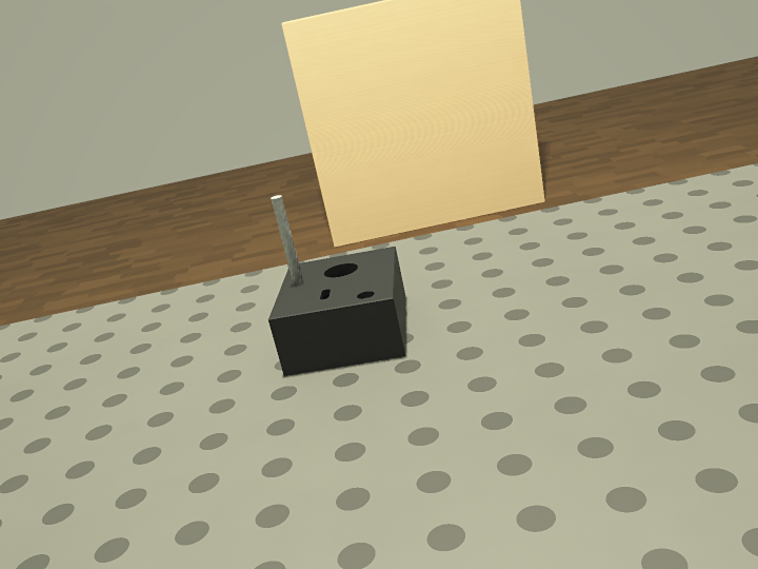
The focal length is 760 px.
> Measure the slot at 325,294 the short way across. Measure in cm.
0.5
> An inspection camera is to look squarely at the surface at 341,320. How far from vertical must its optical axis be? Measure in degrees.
90
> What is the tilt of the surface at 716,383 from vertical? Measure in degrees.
90
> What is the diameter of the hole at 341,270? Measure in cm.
2.1
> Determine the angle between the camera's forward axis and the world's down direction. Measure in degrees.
68
